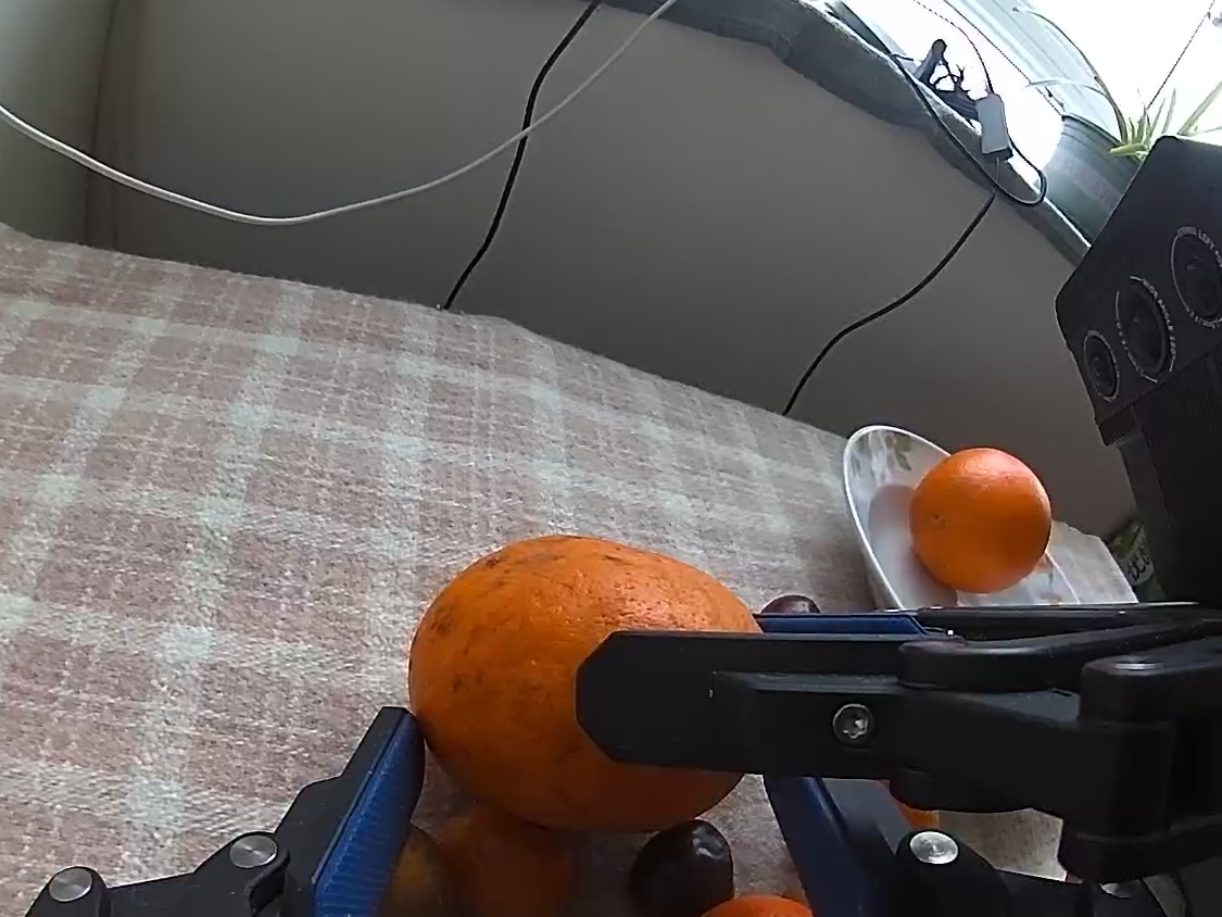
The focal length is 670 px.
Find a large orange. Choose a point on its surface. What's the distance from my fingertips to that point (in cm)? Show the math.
Where the fingertips would meet: pixel (592, 720), depth: about 13.1 cm
Large orange: pixel (501, 644), depth: about 10.6 cm
Forward = object depth - fingertip depth = 10.6 - 13.1 = -2.5 cm
Right of the fingertips: about -1.5 cm
Down from the fingertips: about -1.9 cm
Total distance = sqrt(forward^2 + right^2 + down^2) = sqrt((-2.5)^2 + (-1.5)^2 + (-1.9)^2) = 3.5 cm
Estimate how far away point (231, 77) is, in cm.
25.0
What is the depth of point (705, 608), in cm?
11.7
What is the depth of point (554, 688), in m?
0.10
